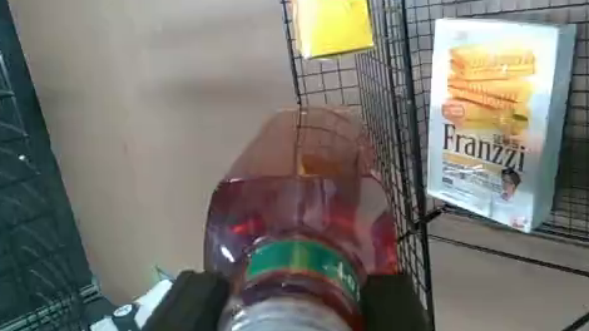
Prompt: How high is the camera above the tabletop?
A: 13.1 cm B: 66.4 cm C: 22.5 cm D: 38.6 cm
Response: D

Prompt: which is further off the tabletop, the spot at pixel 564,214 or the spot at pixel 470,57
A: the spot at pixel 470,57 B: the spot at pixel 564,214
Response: A

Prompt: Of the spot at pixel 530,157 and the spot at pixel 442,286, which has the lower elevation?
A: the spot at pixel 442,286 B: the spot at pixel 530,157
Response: A

